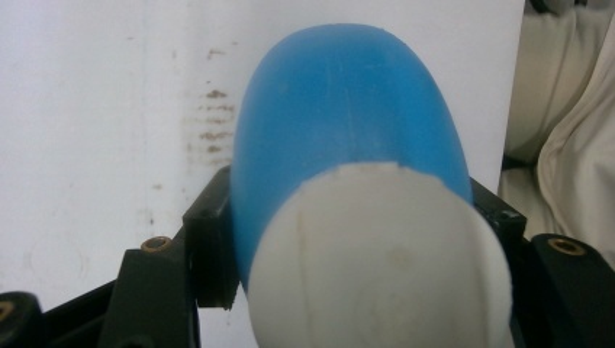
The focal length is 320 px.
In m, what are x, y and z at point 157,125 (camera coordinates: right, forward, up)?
(-0.128, 0.266, 0.041)

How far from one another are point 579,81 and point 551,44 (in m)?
0.051

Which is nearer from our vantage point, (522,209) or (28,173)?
(28,173)

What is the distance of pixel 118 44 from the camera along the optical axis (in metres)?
0.259

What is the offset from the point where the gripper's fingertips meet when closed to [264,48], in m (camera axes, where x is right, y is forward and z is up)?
(-0.044, 0.140, 0.109)

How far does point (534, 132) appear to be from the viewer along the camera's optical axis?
1.234 ft

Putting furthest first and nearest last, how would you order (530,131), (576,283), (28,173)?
(530,131) > (28,173) > (576,283)

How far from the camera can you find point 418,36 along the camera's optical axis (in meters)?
0.248

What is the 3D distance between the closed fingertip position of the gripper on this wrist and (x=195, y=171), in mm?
189

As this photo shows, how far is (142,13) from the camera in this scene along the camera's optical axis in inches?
10.04

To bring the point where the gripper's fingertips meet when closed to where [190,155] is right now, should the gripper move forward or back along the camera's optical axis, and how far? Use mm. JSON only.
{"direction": "forward", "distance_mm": 154}

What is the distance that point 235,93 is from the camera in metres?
0.259

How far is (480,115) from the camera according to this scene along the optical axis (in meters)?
0.253

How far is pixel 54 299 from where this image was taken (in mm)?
292

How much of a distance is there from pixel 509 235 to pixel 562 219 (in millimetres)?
366

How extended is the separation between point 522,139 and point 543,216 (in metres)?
0.096

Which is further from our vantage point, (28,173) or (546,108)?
(546,108)

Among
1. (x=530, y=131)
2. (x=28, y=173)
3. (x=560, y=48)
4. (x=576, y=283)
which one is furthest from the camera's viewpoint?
(x=530, y=131)

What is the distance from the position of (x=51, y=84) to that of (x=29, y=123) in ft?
0.132

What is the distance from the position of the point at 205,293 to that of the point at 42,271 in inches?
12.18

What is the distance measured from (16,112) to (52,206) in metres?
0.086

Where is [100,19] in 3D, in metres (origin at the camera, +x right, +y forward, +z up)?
(-0.171, 0.257, 0.128)

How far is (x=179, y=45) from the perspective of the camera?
0.257 metres

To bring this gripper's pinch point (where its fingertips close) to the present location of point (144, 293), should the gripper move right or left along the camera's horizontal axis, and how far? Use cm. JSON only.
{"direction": "left", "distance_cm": 4.1}

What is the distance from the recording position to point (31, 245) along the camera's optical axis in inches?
11.26

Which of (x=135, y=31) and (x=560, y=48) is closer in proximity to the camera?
(x=135, y=31)

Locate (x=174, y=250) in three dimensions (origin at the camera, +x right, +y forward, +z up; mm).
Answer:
(-30, 71, -17)
